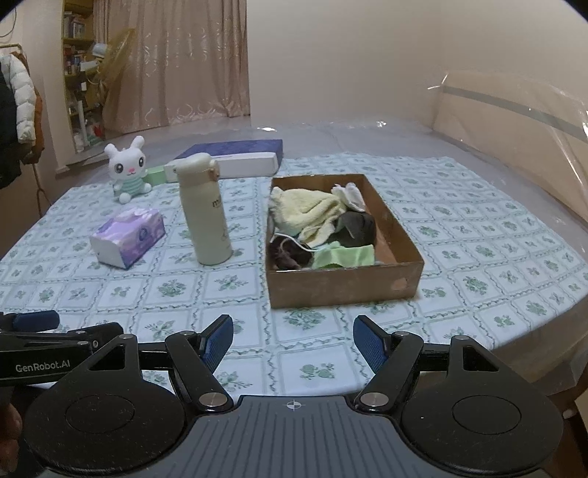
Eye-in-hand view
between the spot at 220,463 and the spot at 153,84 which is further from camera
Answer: spot at 153,84
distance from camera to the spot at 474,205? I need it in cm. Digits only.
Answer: 65.3
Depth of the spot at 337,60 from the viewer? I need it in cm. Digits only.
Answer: 131.5
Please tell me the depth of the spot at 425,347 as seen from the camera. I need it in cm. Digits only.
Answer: 9.0
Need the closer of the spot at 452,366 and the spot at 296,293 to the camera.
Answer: spot at 452,366
